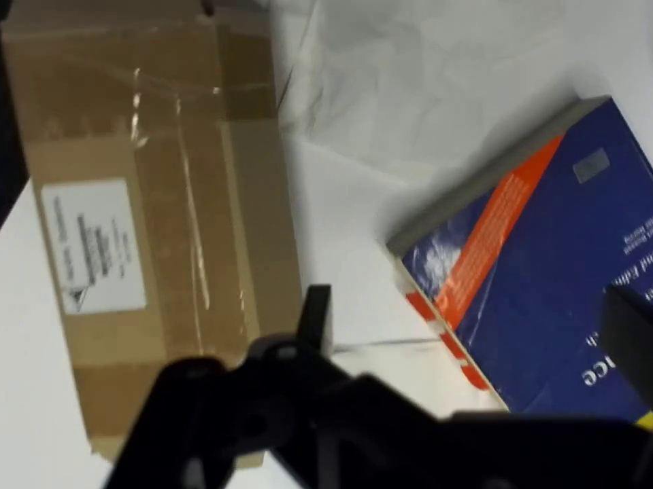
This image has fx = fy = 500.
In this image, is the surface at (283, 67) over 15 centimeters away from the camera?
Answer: Yes.
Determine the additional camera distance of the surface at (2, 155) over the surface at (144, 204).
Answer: ~81.0 centimeters.
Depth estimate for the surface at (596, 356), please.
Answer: ~34.5 centimeters.
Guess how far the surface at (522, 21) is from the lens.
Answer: ~34.0 centimeters.
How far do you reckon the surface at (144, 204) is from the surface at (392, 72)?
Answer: ~18.5 centimeters.
